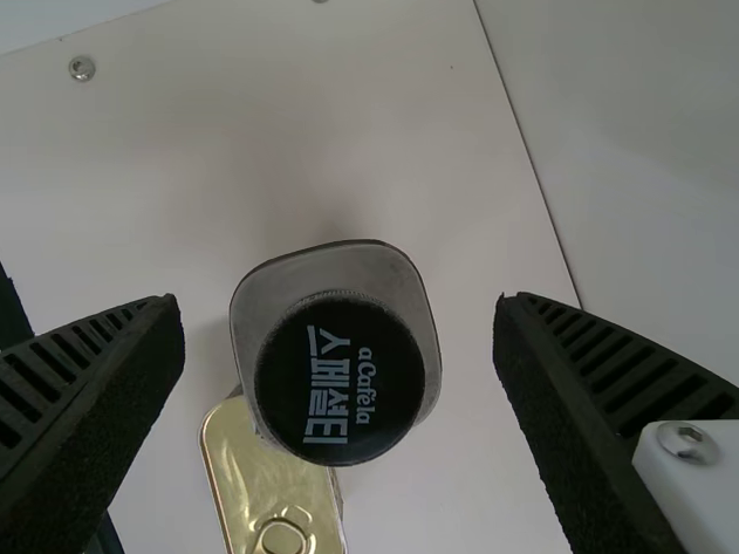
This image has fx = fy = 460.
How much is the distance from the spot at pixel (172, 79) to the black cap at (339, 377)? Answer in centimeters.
22.9 cm

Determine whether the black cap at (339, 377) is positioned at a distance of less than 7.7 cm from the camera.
no

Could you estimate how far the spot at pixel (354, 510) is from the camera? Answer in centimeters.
26.9 cm

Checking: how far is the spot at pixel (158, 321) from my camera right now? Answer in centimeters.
10.2 cm

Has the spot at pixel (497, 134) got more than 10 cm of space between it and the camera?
yes

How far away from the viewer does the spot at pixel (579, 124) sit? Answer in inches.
8.9 in

